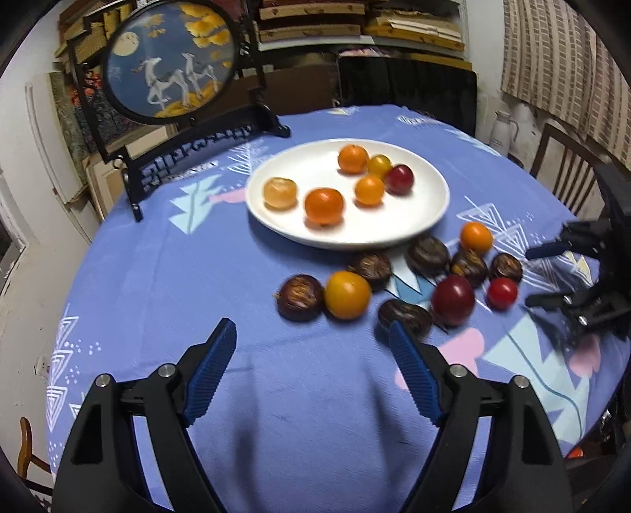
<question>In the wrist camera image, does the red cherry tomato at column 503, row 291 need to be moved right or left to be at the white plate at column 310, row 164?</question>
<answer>left</answer>
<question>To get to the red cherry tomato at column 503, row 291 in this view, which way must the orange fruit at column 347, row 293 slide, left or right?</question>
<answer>right</answer>
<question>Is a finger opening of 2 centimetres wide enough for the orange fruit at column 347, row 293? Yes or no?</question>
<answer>no</answer>
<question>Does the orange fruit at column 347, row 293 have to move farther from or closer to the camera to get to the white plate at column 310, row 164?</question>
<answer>farther</answer>
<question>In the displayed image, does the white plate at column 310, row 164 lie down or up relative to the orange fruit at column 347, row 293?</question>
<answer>up</answer>
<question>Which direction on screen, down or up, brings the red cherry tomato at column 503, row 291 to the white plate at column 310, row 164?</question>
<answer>up</answer>
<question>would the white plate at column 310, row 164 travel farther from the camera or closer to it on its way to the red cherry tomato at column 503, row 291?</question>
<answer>closer</answer>
